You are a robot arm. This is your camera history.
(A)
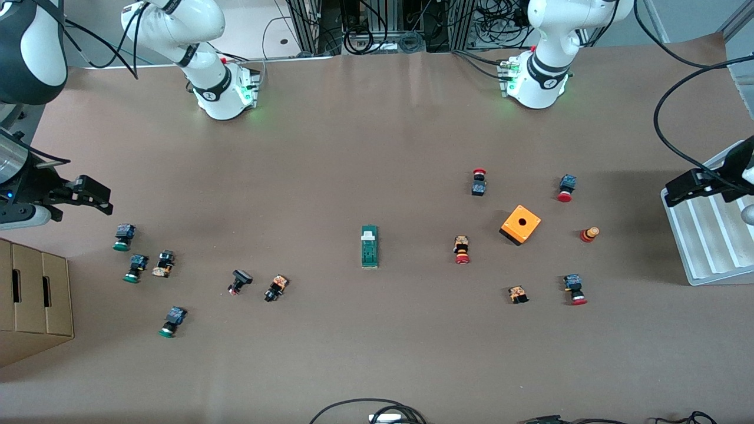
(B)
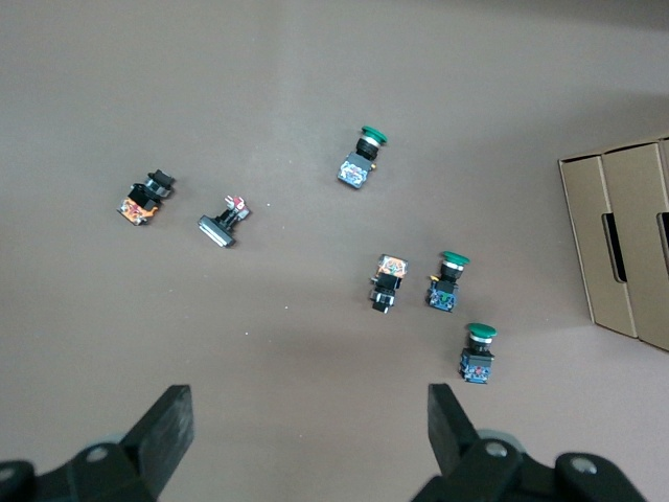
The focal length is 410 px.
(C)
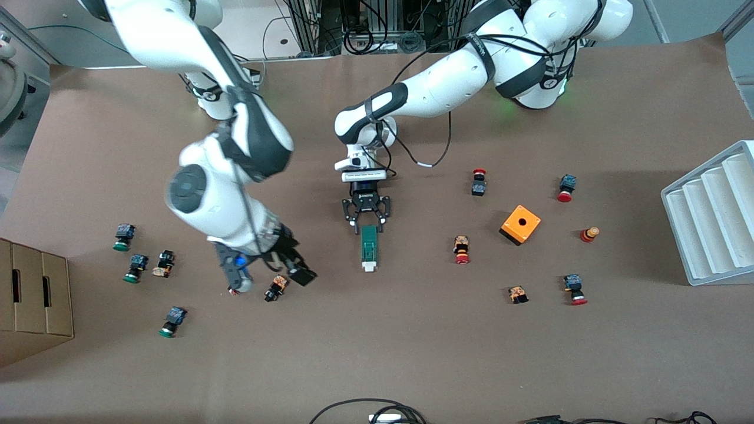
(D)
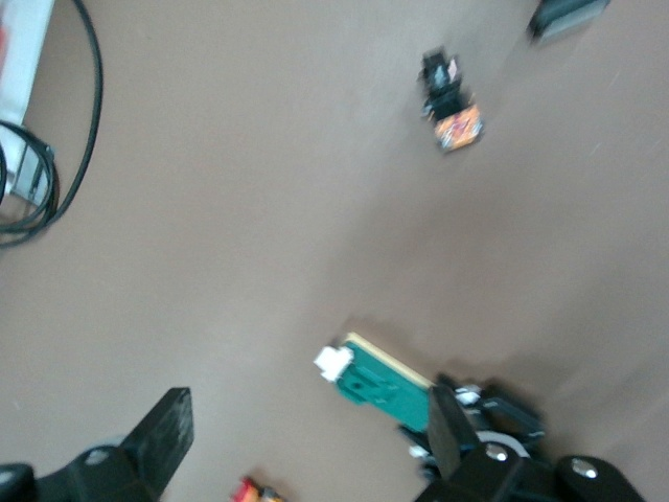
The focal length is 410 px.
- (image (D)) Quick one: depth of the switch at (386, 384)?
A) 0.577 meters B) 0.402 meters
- B)
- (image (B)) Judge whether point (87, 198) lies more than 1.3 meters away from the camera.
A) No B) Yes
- A)
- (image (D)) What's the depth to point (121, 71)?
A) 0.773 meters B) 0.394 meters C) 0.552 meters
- B)
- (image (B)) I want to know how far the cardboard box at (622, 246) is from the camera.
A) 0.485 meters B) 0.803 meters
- A)
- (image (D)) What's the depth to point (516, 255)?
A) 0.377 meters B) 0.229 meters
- A)
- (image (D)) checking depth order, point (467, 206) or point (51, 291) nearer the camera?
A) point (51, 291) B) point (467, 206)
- B)
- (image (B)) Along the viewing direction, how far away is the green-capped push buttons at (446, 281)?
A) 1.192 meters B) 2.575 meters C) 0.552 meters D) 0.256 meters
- C)
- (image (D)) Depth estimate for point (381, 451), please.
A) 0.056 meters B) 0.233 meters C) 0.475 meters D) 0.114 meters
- C)
